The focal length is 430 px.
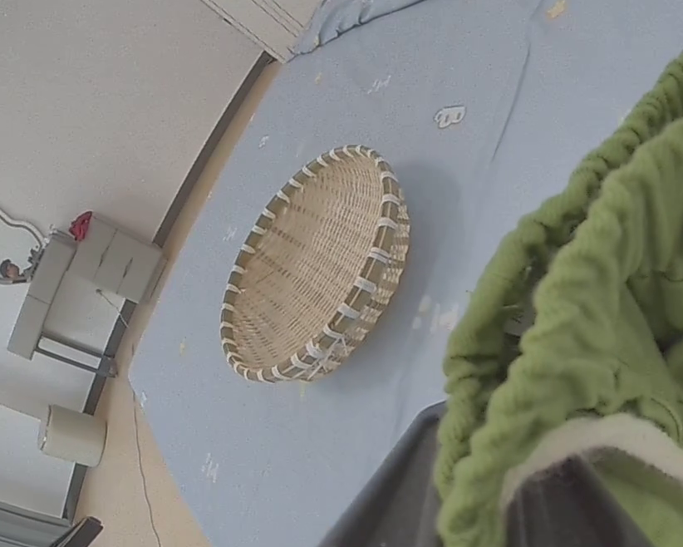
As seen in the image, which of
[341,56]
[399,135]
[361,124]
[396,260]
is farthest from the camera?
[341,56]

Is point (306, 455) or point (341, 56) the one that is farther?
point (341, 56)

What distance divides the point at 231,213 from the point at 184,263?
0.666 feet

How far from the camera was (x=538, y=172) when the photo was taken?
0.35 metres

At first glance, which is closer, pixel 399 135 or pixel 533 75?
pixel 533 75

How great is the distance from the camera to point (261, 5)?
1.83m

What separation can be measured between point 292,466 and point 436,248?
281 millimetres

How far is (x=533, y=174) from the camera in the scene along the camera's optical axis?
35.2 centimetres

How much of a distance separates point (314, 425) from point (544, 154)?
0.36 m

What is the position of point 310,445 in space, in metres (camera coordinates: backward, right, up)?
(-0.459, -0.038, -0.180)

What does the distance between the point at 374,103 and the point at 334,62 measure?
0.995 ft

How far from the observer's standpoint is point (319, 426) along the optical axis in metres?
0.46

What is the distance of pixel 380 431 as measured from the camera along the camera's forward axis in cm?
39.0

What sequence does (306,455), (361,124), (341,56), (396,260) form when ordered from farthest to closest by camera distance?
(341,56) > (361,124) > (306,455) > (396,260)

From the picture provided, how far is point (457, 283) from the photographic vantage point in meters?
0.38

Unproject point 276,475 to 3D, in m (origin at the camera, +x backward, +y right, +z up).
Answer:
(-0.486, -0.079, -0.224)

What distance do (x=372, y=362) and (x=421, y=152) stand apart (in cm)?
24.8

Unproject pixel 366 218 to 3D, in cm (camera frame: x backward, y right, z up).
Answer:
(-52.1, 2.9, 6.6)

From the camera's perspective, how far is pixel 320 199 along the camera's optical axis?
1.891 ft

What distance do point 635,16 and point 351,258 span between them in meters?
0.41

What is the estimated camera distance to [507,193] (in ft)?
1.21

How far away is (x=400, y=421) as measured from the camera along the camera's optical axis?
376mm

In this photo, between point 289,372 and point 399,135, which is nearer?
point 289,372
